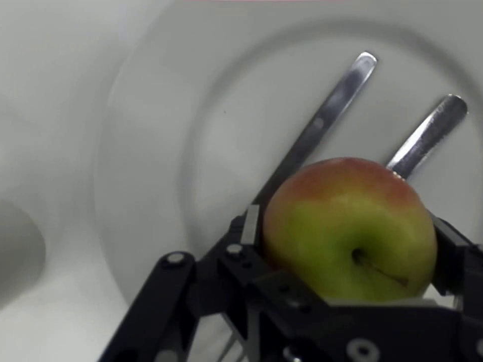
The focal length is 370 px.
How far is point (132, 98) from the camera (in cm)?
19.5
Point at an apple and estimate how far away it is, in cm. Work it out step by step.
Position in the image: (348, 232)
Opposite edges: (263, 225), (434, 233)
Size in pixels = sqrt((434 - 263)**2 + (233 - 225)**2) = 171 px
Real size ~ 6.1 cm
Depth = focal length * real size / size in pixels = 370 * 6.1 / 171 = 13.2 cm
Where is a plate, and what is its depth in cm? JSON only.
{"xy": [234, 68], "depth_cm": 20.2}
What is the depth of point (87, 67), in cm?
21.0
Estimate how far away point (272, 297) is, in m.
0.09
